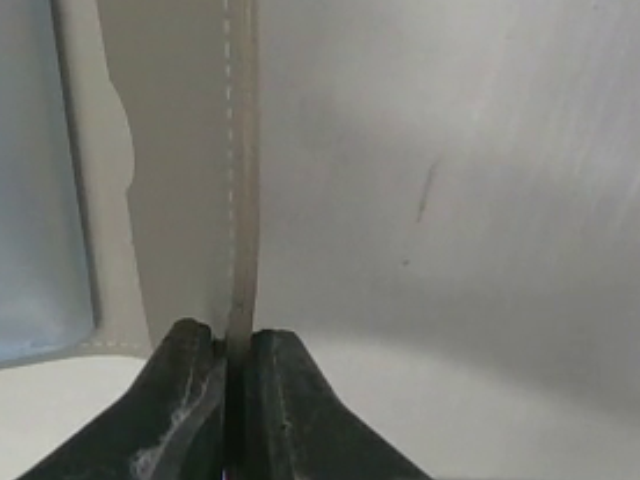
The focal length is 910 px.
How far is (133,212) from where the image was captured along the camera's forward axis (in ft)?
0.582

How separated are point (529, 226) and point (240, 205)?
2.49 inches

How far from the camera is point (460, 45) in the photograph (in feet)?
0.576

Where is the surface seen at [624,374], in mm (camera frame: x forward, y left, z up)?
(196, -63, -28)

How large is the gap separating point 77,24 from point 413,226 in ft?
0.251

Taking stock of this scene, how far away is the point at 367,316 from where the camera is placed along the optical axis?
198mm

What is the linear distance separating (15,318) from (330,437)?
0.105 metres

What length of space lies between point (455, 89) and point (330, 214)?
3.6 cm

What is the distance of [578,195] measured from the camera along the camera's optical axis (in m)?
0.183

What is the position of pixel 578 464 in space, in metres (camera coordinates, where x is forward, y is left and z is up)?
(0.205, -0.056, -0.049)

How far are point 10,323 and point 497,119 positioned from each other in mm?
104

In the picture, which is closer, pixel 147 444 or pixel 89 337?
pixel 147 444

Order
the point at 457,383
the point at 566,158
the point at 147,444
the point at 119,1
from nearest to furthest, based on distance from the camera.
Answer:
the point at 147,444 → the point at 119,1 → the point at 566,158 → the point at 457,383

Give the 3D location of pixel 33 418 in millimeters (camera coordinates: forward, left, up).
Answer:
(219, 69, -43)

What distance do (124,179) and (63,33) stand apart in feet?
0.096

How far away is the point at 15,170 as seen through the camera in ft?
0.566

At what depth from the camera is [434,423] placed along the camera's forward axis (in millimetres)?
205

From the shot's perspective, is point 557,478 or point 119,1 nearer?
point 119,1

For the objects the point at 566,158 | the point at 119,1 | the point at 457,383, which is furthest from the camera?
the point at 457,383

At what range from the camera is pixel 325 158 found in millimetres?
187

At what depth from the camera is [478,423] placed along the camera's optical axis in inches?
8.03

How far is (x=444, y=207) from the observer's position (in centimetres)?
18.7

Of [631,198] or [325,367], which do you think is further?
[325,367]
